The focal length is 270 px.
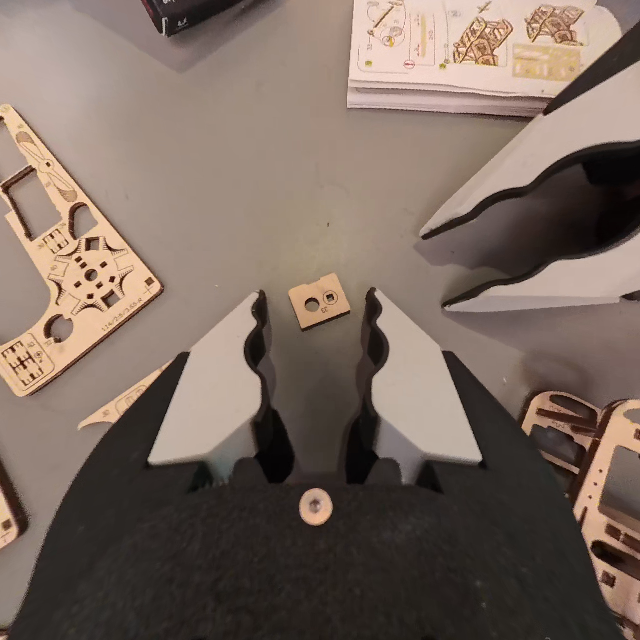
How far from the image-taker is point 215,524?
0.047 meters

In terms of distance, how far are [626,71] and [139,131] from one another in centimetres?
23.9

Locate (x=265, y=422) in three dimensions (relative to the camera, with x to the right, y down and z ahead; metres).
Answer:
(-0.015, 0.028, 0.073)

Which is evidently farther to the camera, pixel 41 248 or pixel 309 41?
pixel 309 41

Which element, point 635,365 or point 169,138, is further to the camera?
point 169,138

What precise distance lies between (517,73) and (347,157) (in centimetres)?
11.1

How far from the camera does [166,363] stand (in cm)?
14.5

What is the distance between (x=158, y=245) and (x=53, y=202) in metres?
0.072

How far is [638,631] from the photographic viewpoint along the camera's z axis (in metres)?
0.083

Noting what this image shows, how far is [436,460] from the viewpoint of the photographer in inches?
2.43

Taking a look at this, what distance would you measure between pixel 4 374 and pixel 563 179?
0.336 m

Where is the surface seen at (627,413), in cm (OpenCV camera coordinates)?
(16.3, 4.9, 14.2)

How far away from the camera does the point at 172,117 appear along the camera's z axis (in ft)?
0.572

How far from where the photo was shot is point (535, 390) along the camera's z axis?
0.145m

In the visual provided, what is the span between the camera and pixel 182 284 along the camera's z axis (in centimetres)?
15.6

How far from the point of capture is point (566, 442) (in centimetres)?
14.0

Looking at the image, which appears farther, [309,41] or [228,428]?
[309,41]
